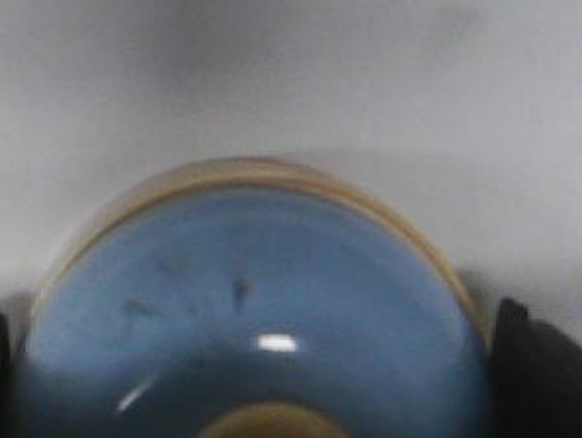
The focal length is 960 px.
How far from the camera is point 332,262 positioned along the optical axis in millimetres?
101

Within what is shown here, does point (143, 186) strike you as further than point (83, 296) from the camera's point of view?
Yes

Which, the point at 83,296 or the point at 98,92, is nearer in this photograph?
the point at 83,296

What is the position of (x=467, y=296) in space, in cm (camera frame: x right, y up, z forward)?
(2.5, -1.1, 13.8)

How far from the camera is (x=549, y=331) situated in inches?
4.32

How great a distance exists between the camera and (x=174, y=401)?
0.314ft

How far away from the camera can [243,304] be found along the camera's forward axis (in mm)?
97

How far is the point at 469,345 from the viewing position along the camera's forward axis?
108 mm

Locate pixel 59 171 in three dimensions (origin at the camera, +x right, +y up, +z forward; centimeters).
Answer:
(-3.1, 0.6, 12.9)

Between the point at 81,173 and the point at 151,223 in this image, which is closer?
the point at 151,223

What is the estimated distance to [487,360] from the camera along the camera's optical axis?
0.366 feet

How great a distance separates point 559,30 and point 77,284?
0.08 m

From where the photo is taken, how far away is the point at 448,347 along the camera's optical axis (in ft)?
0.34

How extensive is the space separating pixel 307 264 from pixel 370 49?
0.149ft

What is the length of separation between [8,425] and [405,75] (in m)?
0.07

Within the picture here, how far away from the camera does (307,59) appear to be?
13.3 centimetres

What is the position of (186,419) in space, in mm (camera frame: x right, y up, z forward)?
(-10, -20, 96)

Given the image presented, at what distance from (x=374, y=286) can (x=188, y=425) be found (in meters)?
0.02

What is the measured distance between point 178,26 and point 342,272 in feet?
0.16

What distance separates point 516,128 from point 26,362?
76 millimetres

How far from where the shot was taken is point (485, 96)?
0.14m
